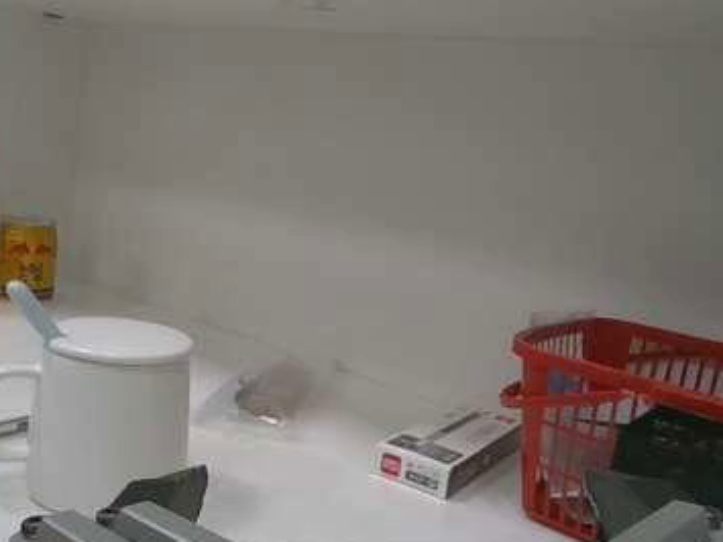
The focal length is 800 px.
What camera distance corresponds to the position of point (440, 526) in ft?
1.59

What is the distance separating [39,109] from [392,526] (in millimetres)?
742

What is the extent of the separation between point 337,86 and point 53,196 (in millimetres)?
447

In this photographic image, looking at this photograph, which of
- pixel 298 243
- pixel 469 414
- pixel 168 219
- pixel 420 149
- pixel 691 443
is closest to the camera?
pixel 691 443

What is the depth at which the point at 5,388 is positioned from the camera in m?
0.59

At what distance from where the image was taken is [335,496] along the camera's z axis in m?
0.51

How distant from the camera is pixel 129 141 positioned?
0.97 metres

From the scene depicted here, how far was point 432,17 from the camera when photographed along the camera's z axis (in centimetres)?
62.0

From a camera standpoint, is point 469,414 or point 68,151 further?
point 68,151

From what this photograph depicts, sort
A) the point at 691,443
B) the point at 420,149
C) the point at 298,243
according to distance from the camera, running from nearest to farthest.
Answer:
1. the point at 691,443
2. the point at 420,149
3. the point at 298,243

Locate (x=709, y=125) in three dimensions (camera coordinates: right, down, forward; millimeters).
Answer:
(256, -107, 588)

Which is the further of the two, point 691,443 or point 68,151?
point 68,151

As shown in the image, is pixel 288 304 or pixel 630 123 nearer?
pixel 630 123

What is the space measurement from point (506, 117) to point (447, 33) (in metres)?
0.09

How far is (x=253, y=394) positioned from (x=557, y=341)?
243 mm

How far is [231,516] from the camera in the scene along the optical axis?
462 mm

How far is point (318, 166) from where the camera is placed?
803 millimetres

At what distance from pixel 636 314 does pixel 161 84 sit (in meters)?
0.60

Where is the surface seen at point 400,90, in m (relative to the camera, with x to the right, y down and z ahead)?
(0.036, -0.166, 0.743)

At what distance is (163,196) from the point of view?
94.1 cm

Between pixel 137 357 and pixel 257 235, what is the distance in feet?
1.43

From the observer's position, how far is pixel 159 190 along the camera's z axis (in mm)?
942

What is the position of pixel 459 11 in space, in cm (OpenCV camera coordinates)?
(7.1, -18.9, 58.6)
